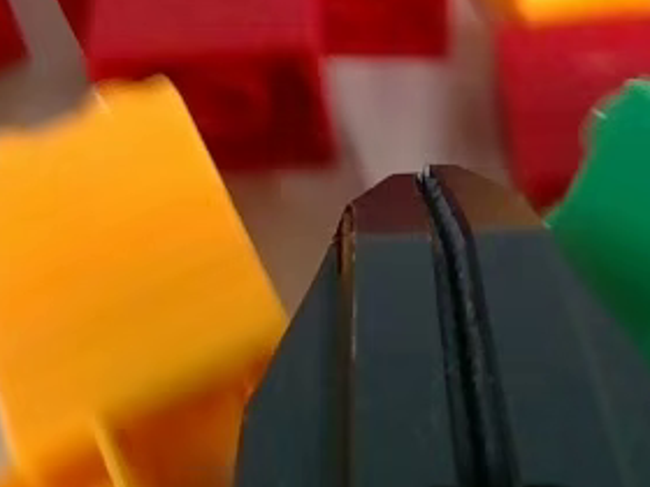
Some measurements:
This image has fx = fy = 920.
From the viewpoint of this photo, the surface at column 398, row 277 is 71 mm away.
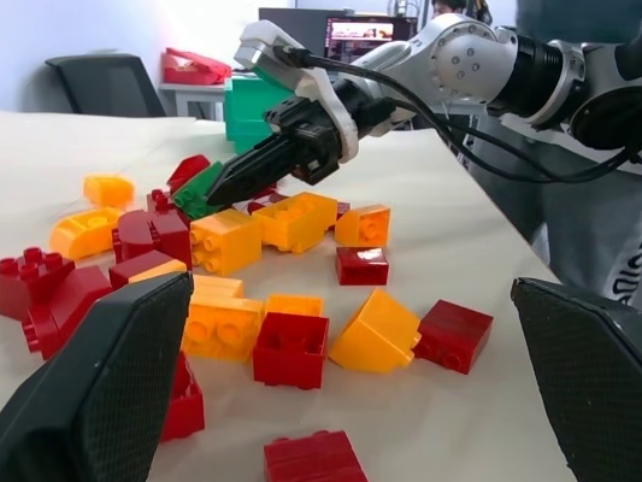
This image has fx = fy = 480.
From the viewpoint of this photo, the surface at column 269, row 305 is 266 mm away.
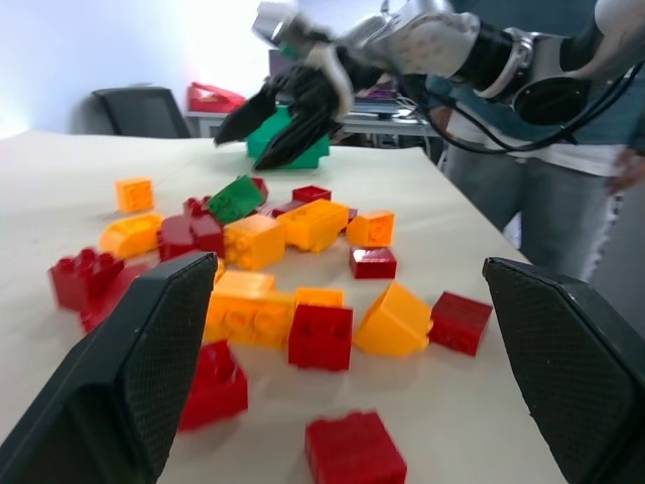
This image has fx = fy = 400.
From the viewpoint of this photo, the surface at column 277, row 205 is 458 mm away.
